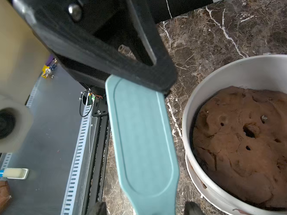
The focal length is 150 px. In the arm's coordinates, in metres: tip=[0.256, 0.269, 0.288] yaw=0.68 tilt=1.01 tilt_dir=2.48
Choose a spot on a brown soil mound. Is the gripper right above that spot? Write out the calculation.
Brown soil mound: pixel (264, 152)
Going straight down, the gripper lands at: (143, 207)
Offset right in the picture ≈ 0.130 m
Offset up in the picture ≈ 0.069 m
Picture right, in the arm's axes = (cos(yaw), sin(yaw)) = (cos(0.68), sin(0.68)) = (0.778, 0.629)
Picture up, in the arm's axes = (-sin(yaw), cos(yaw)) = (-0.629, 0.778)
Move = offset right × picture right + offset up × picture up = 0.130 × (0.778, 0.629) + 0.069 × (-0.629, 0.778) = (0.058, 0.135) m
Target = tip + move = (0.256, 0.269) + (0.058, 0.135) = (0.314, 0.404) m
Distance to move = √(0.058² + 0.135²) = 0.147 m
Lined up (within 0.02 m)? 0.147 ≥ 0.02, so no
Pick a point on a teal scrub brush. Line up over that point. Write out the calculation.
Teal scrub brush: pixel (144, 136)
Going straight down, the gripper lands at: (143, 207)
Offset right in the picture ≈ 0.011 m
Offset up in the picture ≈ 0.032 m
Picture right, in the arm's axes = (cos(yaw), sin(yaw)) = (cos(0.68), sin(0.68)) = (0.778, 0.629)
Picture up, in the arm's axes = (-sin(yaw), cos(yaw)) = (-0.629, 0.778)
Move = offset right × picture right + offset up × picture up = 0.011 × (0.778, 0.629) + 0.032 × (-0.629, 0.778) = (-0.012, 0.032) m
Target = tip + move = (0.256, 0.269) + (-0.012, 0.032) = (0.244, 0.301) m
Distance to move = √((-0.012)² + 0.032²) = 0.034 m
Lined up already (within 0.02 m)? 0.034 ≥ 0.02, so no
